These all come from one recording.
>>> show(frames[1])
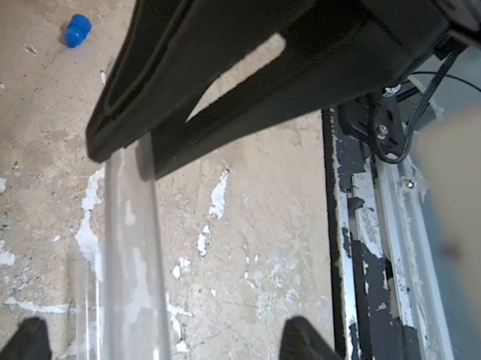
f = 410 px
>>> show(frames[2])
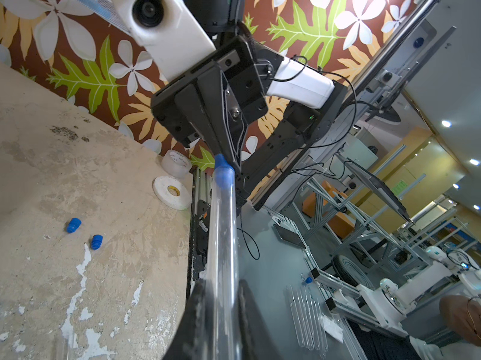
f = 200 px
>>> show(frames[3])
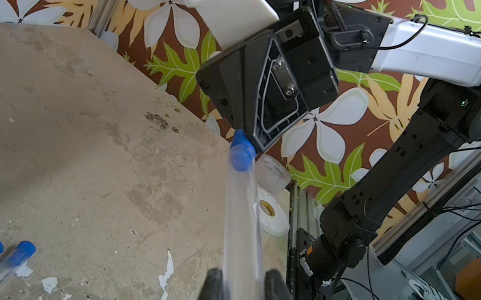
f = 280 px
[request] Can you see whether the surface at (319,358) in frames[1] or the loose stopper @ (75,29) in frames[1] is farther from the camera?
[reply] The loose stopper @ (75,29) in frames[1]
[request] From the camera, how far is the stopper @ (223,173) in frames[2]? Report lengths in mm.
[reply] 133 millimeters
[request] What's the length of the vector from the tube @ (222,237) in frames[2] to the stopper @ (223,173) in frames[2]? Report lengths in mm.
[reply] 47 millimeters
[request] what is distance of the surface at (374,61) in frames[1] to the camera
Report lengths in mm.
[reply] 97 millimeters
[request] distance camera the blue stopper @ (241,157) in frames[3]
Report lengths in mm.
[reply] 140 millimeters
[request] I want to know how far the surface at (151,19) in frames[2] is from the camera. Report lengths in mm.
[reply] 121 millimeters
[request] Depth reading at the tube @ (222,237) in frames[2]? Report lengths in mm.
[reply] 98 millimeters
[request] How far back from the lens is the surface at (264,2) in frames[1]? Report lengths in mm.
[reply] 79 millimeters
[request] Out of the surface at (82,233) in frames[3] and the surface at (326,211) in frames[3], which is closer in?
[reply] The surface at (82,233) in frames[3]
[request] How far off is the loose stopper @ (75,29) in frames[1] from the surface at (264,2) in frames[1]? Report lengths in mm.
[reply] 238 millimeters
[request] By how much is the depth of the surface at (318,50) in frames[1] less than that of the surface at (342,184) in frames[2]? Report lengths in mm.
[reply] 790 millimeters
